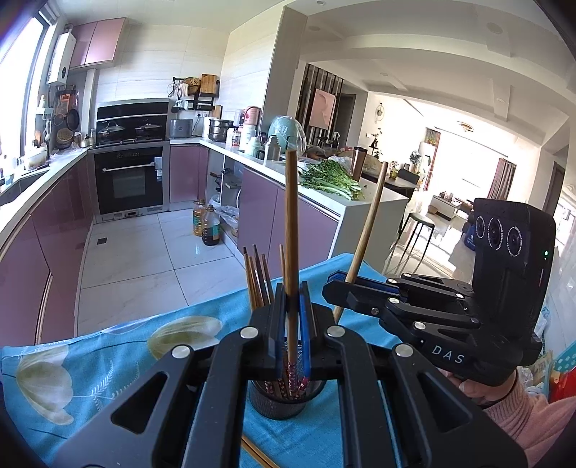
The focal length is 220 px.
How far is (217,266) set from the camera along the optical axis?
1.608 meters

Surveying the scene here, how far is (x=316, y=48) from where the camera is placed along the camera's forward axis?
2300mm

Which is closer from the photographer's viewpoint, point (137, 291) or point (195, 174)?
point (137, 291)

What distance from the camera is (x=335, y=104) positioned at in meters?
3.564

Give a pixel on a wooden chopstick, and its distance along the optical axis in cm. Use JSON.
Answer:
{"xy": [291, 230], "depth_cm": 11.6}

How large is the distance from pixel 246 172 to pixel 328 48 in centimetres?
237.5

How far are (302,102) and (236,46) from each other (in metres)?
1.602

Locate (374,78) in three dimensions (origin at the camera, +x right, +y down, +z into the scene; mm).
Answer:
(1648, -3015, 3342)

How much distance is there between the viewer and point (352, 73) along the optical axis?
3.288 m

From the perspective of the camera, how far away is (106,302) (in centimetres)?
100.1

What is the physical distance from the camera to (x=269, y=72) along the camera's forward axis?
1479mm

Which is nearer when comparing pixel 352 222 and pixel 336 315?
pixel 336 315

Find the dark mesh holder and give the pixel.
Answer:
[283, 403]

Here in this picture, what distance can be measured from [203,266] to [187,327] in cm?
135.6

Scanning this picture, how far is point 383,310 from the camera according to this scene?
0.123 meters

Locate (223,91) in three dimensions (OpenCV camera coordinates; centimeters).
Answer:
(-81.6, -170.5, 220.9)

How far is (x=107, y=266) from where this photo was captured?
4.131ft

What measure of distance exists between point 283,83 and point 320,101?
206.9 cm

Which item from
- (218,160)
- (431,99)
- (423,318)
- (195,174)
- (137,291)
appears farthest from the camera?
(431,99)

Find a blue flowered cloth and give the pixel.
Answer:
(108, 356)
